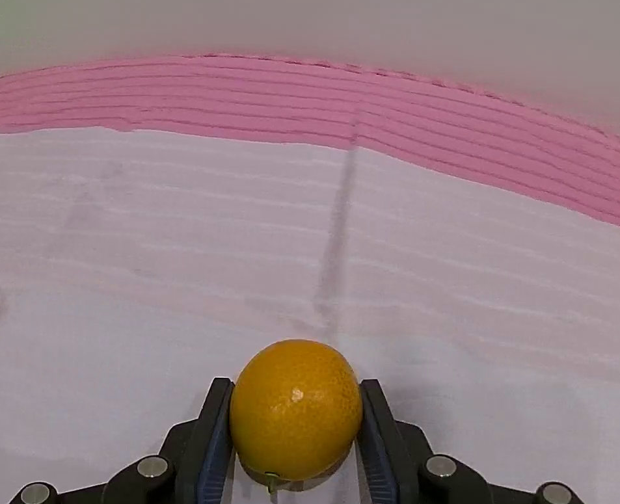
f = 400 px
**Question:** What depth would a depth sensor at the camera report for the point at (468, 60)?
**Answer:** 31.6 centimetres

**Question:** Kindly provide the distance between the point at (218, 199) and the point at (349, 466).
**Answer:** 13.5 centimetres

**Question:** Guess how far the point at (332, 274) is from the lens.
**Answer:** 15.9 centimetres

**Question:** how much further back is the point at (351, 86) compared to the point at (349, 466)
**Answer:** 19.4 centimetres

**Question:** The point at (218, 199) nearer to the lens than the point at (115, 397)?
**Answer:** No

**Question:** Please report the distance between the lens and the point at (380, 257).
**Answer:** 16.9 centimetres

